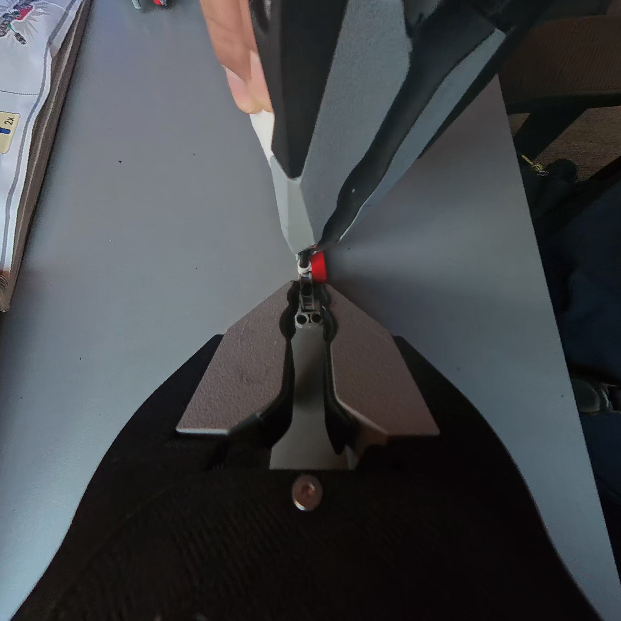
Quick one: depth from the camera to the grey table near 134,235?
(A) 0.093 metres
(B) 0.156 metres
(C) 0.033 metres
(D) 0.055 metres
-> (B)
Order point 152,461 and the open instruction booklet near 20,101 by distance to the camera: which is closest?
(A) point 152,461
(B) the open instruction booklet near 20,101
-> (A)
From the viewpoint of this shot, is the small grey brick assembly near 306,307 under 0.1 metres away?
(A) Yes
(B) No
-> (B)
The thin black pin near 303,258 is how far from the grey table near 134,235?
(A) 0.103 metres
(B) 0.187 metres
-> (A)
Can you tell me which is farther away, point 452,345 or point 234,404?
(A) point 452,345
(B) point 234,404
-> (A)
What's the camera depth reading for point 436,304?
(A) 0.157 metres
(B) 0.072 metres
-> (A)
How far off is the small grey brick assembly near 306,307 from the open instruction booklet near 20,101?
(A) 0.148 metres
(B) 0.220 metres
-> (B)
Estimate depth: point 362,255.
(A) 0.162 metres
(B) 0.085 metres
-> (A)
